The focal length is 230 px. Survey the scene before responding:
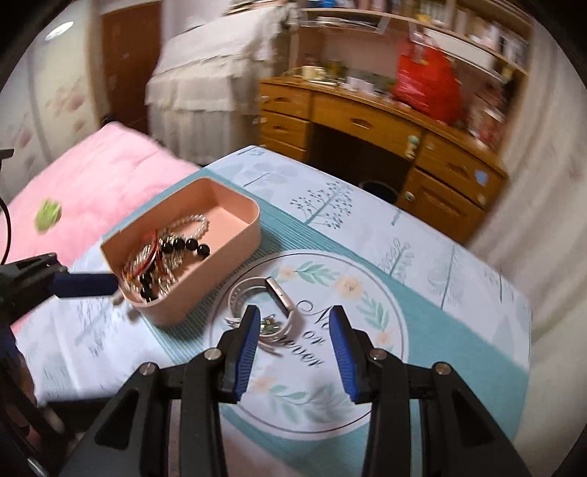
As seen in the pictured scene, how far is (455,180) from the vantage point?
2.062 ft

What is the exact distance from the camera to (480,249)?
0.551m

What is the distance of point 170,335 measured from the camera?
18.8 cm

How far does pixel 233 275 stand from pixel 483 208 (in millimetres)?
864

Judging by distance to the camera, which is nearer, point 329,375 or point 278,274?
point 329,375

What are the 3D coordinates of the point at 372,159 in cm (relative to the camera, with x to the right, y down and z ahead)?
(43.6, -51.8, 112.1)

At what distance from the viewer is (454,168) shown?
60.7 cm

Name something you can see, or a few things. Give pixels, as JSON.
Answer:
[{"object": "smartwatch", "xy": [264, 305]}]

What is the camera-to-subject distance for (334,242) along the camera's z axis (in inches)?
11.06

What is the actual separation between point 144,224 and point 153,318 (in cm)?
13.0

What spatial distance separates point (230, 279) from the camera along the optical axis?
9.30 inches

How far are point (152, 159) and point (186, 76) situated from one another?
3.118ft

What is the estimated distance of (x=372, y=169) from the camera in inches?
45.89

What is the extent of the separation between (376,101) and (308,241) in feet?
2.494

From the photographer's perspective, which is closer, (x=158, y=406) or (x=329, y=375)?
(x=158, y=406)

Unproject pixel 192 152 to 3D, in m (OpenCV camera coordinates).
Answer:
(-0.753, -0.743, 1.420)

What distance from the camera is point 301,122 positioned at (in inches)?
36.22
